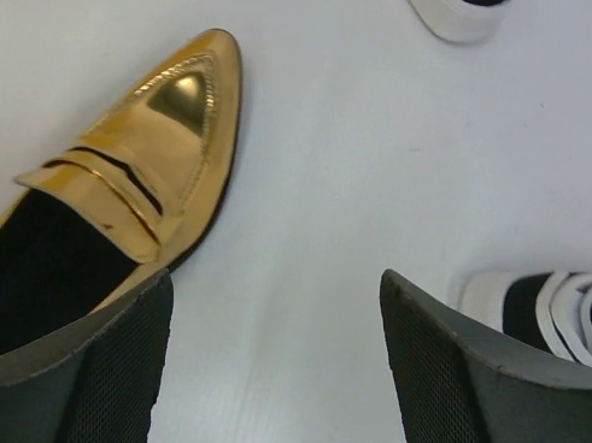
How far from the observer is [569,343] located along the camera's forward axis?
11.44 inches

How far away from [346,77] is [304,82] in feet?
0.125

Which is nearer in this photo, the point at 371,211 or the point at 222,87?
the point at 222,87

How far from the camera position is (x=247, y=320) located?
326 millimetres

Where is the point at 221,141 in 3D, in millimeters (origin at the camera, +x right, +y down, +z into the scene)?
(-50, -53, 311)

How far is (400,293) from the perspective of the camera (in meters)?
0.123

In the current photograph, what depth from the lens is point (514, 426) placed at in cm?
6.5

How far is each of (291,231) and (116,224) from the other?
14.5 cm

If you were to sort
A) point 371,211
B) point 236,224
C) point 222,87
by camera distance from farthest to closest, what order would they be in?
1. point 371,211
2. point 236,224
3. point 222,87

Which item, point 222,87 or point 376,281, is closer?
point 222,87

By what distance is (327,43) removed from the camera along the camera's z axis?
0.398 m

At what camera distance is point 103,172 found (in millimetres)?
241

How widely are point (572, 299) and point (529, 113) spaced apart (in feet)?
0.587

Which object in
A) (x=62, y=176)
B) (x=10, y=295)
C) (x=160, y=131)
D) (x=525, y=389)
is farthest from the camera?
(x=160, y=131)

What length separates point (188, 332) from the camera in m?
0.314

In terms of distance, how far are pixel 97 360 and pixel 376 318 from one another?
28.4cm

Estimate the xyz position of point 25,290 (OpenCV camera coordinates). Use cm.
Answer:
(-15.1, 3.9, 25.7)

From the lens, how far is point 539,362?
0.078m

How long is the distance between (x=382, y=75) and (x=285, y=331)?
0.231 m

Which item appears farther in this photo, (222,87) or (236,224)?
(236,224)

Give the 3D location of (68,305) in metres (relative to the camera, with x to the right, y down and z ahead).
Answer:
(-0.129, 0.047, 0.261)

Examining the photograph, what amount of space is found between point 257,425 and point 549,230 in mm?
292

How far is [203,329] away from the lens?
0.317 metres
